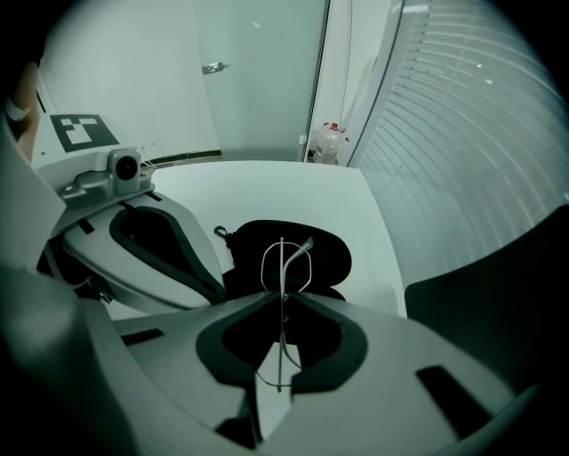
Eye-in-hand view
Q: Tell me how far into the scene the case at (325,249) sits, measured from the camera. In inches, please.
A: 6.9 inches
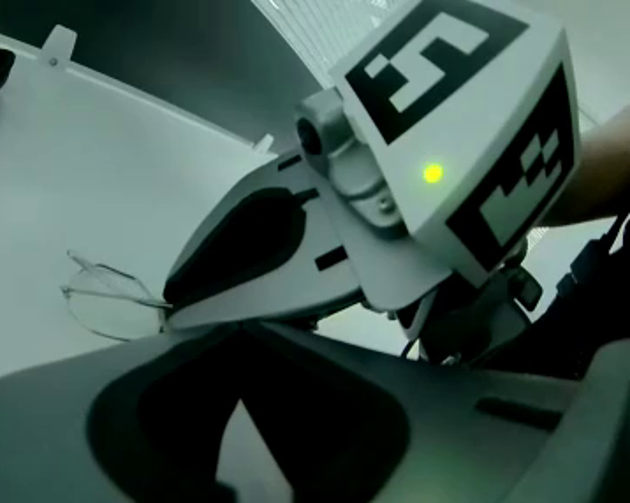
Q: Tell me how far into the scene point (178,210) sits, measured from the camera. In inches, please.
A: 8.6 inches
